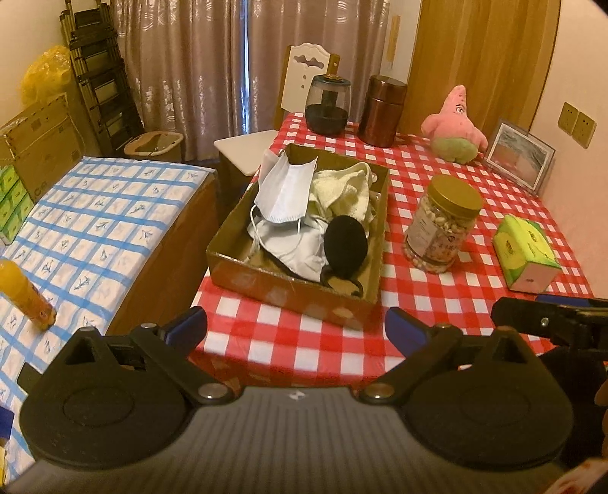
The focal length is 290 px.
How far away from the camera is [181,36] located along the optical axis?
1375 millimetres

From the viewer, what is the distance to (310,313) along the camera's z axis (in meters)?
0.349

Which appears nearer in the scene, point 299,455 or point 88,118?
point 299,455

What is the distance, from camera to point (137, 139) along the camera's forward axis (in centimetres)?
178.2

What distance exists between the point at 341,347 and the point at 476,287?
0.871 feet

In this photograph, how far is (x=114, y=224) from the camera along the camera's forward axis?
83.3cm

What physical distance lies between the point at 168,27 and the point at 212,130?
2.767ft

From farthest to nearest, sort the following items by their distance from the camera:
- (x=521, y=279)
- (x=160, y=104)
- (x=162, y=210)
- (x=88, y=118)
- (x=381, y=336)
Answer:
(x=160, y=104)
(x=88, y=118)
(x=162, y=210)
(x=521, y=279)
(x=381, y=336)

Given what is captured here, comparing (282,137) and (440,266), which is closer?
(440,266)

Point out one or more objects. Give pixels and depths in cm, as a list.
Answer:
- cardboard box (289, 289): 33.2 cm
- cream towel (342, 190): 40.4 cm
- red-checked tabletop (437, 304): 38.4 cm
- pale blue face mask (285, 190): 45.9 cm

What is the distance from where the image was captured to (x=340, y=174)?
48.8cm

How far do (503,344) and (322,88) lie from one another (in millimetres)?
754

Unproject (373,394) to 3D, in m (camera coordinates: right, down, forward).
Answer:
(0.017, 0.035, 0.056)

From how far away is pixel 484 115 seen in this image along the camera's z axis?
2.400 ft

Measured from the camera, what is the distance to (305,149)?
56.4 cm

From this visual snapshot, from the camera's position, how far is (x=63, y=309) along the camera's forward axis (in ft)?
1.912

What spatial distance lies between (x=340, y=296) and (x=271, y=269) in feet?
0.419

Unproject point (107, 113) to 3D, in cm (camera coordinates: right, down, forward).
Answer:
(-138.6, -93.3, 158.4)
